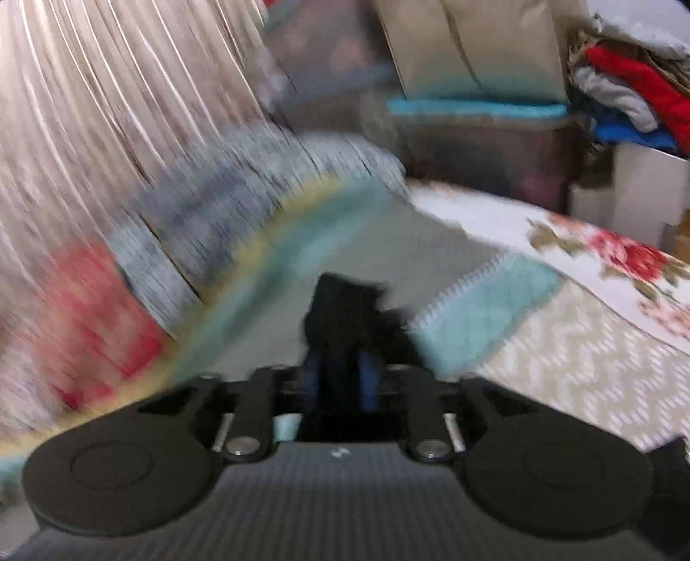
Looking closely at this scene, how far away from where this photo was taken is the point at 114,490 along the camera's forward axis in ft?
0.12

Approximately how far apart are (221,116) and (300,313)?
956 millimetres

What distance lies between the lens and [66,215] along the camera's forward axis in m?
0.82

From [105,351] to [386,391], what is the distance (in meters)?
0.55

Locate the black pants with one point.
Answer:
(345, 310)

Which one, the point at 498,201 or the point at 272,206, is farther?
the point at 272,206

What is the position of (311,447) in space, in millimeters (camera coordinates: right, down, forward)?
(-5, 33, 57)

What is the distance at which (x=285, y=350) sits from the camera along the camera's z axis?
402 millimetres

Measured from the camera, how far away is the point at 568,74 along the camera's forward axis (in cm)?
29.0

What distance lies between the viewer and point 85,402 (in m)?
0.39

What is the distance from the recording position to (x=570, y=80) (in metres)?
0.29

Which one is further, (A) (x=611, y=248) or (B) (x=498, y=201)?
(B) (x=498, y=201)

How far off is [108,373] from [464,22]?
797 millimetres

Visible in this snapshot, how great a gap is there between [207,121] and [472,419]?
123.5 cm

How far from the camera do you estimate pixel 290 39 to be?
0.80m

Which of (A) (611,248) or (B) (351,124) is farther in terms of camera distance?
(B) (351,124)

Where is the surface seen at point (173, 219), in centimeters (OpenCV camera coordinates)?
(-31.2, -11.1, 55.0)

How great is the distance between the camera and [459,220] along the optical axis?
0.47m
